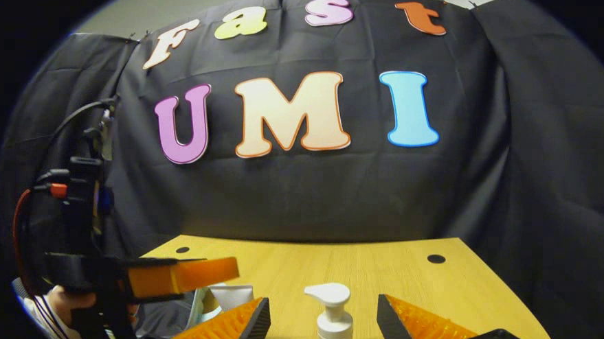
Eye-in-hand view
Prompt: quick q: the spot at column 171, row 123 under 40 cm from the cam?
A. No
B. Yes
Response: A

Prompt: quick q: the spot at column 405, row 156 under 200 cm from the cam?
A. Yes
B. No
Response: A

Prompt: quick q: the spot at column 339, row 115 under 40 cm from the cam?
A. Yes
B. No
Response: B

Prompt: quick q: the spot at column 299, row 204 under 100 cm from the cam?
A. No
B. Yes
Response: B

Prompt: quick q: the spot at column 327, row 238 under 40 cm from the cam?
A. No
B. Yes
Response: A

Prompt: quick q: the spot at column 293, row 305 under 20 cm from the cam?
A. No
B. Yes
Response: A

